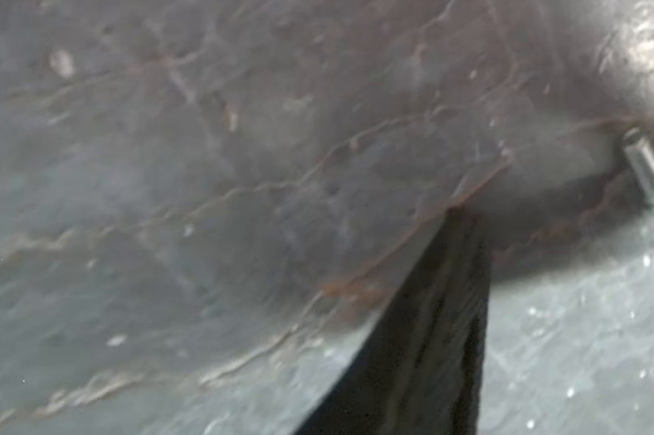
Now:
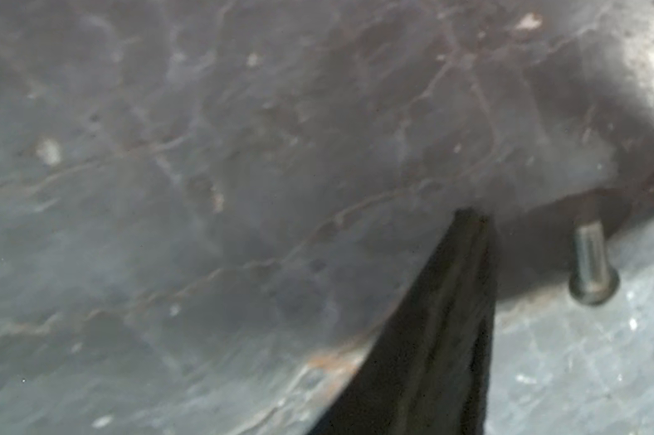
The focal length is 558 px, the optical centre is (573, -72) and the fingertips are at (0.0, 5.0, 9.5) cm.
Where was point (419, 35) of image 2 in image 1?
out of view
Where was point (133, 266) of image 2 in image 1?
[147, 183]
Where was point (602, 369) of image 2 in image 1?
[614, 305]
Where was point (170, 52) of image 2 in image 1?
out of view
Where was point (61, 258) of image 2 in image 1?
[74, 172]
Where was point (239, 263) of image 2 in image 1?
[253, 184]
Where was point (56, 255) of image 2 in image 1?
[69, 169]
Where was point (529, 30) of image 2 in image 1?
out of view
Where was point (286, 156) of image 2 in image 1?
[301, 76]
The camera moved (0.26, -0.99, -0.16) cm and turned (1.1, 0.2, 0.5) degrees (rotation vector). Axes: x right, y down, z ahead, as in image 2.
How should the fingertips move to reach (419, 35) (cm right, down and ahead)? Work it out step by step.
Match in image 1: out of view, so can't triangulate
Depth ≈ 8.7 cm
Right of the camera = (x − centre x) × depth ÷ focal length = (419 − 573) × 8.7 ÷ 558 = -2.4 cm
Down from the camera = (y − centre y) × depth ÷ focal length = (35 − (-72)) × 8.7 ÷ 558 = 1.7 cm
From the fingertips = (right, down, depth) − fingertips = (-2.4, 1.7, 8.7) − (0.0, 5.0, 9.5) = (-2.4, -3.3, -0.8) cm
Between the fingers? no
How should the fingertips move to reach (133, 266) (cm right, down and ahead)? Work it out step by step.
Match in image 1: (147, 183)
Lens distortion: small, but non-square pixels can throw off triangulation
Depth ≈ 8.5 cm
Right of the camera ≈ -6.8 cm
Down from the camera ≈ 4.9 cm
From the fingertips = (right, down, depth) − fingertips = (-6.8, 4.9, 8.5) − (0.0, 5.0, 9.5) = (-6.8, -0.1, -1.0) cm
Between the fingers? no
